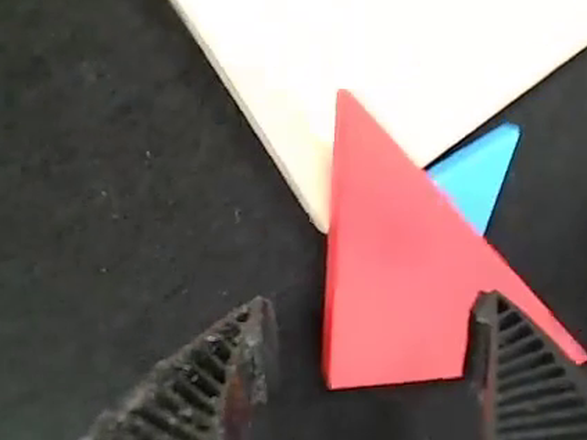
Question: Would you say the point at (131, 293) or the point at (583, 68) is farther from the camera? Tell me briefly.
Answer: The point at (583, 68) lies farther out.

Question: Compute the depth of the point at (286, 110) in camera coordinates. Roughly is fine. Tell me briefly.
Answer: 142 mm or so.

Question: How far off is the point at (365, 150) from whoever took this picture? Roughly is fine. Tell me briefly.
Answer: About 139 mm.

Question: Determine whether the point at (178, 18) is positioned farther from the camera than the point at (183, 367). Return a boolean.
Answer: true

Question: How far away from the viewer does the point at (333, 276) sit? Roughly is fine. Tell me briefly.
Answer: Looks like 143 mm.

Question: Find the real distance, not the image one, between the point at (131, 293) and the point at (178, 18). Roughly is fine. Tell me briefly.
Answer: Estimated: 60 mm.

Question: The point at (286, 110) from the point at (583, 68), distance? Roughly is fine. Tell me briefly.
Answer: It comes to 82 mm.

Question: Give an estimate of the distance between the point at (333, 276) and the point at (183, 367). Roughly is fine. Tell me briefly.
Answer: Somewhere around 47 mm.

